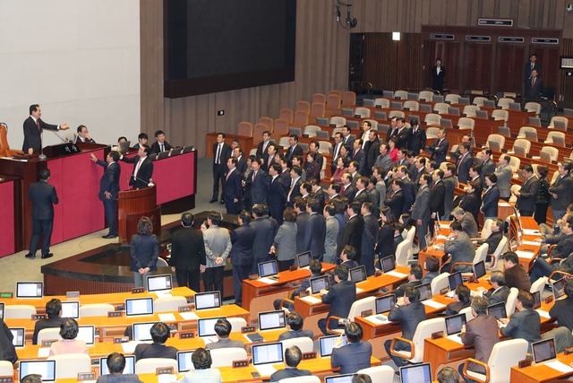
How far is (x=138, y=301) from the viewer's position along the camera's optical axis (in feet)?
30.0

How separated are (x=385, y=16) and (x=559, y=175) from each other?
12.6 m

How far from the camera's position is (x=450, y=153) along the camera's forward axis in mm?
16922

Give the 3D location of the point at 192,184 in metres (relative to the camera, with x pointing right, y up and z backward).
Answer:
(-1.87, 0.14, -16.28)

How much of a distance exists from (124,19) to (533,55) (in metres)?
11.2

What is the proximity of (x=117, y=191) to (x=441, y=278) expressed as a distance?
6152 millimetres

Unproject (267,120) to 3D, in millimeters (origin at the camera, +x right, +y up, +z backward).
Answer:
(-486, 1787, -20812)

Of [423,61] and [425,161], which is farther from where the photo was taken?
[423,61]

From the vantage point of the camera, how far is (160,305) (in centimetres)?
925

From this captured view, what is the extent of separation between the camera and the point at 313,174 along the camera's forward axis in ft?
50.6

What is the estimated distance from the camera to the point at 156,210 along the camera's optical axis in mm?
13570

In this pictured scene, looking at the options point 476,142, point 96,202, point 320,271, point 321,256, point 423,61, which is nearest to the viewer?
point 320,271

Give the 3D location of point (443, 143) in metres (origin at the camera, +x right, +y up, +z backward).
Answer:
(3.15, 0.95, -16.50)

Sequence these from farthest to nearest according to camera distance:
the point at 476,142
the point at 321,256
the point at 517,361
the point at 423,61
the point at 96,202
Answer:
the point at 423,61 → the point at 476,142 → the point at 96,202 → the point at 321,256 → the point at 517,361

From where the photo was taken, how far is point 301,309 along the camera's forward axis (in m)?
9.93

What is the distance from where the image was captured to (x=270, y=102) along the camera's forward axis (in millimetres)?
23578

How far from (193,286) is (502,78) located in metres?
16.3

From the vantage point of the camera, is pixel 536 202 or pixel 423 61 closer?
pixel 536 202

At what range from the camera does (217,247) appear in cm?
1091

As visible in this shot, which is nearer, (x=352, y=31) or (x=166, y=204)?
(x=166, y=204)

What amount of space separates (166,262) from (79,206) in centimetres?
273

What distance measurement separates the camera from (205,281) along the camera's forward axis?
37.0ft

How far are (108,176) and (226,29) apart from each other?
7610 millimetres
